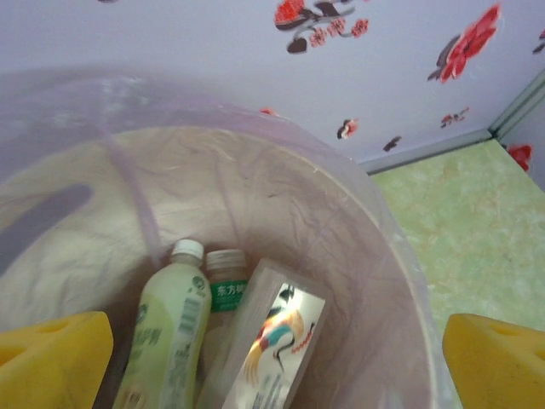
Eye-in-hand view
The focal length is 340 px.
If a spotlight crossed the photo starting at the right edge, would it light the white cap at pixel (x=186, y=246) after or before lighting the centre?
After
When the bottle at pixel (x=157, y=381) is dragged toward the photo's centre, which side of it trails, right or left?
Left
Imagine wiping the image blank with a sideways stroke beginning at the left border. Does the bottle at pixel (x=157, y=381) vanish ahead of the centre point?
Yes
